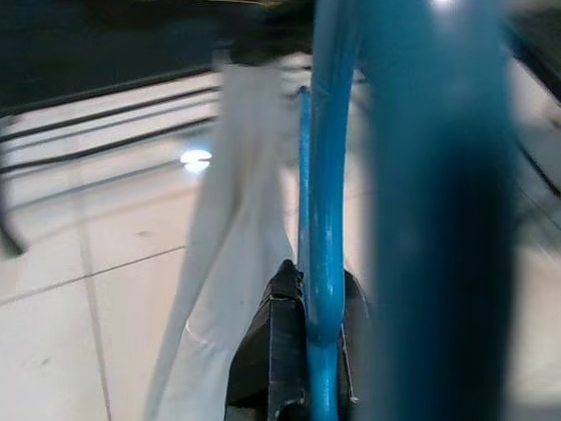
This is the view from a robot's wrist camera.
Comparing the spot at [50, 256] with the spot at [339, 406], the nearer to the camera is the spot at [339, 406].
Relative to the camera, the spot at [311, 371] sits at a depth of 2.7 in.
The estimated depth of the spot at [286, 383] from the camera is 2.6 in.
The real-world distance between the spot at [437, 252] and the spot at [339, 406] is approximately 1.3 in.
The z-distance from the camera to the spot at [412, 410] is 2.5 in.
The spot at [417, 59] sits 3.0 in from the camera.
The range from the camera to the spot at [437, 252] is 3.0 in.
